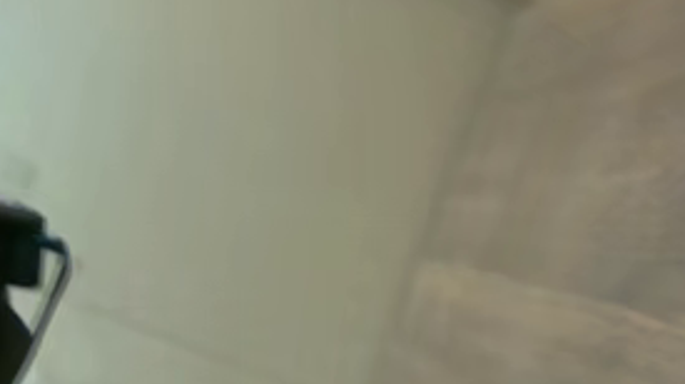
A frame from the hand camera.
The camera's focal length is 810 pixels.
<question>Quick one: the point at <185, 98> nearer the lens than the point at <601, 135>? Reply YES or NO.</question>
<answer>NO</answer>
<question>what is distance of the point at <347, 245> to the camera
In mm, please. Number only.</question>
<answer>1119</answer>
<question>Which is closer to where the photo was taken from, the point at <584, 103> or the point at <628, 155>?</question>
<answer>point at <628, 155></answer>
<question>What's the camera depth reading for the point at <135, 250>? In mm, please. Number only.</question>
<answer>1058</answer>
